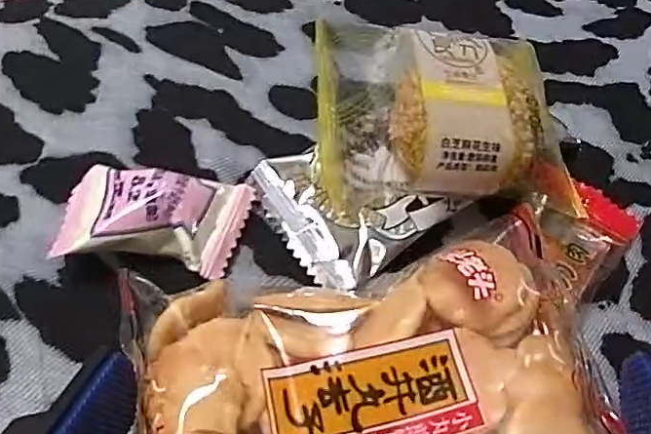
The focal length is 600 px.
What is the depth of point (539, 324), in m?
0.12
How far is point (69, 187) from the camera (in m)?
0.15
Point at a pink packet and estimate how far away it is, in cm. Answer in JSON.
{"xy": [146, 217], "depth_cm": 13.1}
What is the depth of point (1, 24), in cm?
17.4
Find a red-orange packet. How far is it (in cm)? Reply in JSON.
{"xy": [584, 238], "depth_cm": 15.3}
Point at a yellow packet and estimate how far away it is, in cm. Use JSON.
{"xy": [439, 121], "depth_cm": 13.0}
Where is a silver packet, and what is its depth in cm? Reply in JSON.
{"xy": [339, 229], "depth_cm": 14.4}
